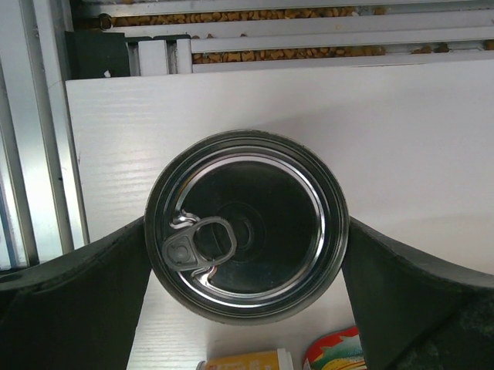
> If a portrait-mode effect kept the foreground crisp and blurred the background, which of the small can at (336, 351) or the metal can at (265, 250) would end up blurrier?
The small can.
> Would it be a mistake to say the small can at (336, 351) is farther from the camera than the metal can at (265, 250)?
No.
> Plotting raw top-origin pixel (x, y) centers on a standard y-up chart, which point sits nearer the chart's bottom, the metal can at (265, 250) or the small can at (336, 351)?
The metal can.
